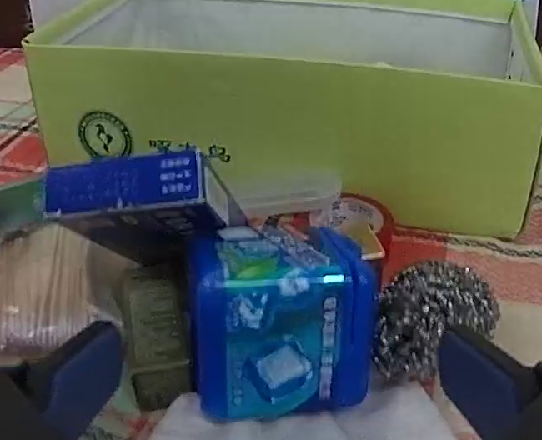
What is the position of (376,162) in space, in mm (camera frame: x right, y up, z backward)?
(51, 28, -298)

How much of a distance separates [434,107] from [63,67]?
19.2 centimetres

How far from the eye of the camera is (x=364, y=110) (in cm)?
28.3

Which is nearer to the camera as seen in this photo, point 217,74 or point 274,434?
point 274,434

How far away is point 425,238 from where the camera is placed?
0.310 meters

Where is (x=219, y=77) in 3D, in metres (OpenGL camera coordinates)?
(-0.025, 0.068, -0.292)

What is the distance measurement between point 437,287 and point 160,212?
9.8 cm

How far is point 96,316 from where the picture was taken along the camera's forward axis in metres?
0.235

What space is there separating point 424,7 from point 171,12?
7.34 inches

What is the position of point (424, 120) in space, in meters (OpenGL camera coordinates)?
(0.071, 0.046, -0.279)

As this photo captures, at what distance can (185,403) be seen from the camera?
0.207 m

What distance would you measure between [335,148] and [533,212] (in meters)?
0.122

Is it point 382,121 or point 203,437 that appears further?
point 382,121

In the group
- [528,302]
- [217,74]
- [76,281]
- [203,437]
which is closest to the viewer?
[203,437]

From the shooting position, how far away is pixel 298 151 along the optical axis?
1.003 ft

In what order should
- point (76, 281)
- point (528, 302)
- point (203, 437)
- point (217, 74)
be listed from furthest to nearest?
point (217, 74), point (528, 302), point (76, 281), point (203, 437)

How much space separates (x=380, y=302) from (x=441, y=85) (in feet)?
0.363

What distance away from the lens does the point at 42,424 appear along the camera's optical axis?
7.5 cm

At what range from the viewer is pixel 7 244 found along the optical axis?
25.4 centimetres

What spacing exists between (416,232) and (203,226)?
139 millimetres

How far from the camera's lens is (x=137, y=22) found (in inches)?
17.01

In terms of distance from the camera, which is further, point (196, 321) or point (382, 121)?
point (382, 121)

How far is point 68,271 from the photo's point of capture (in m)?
0.248
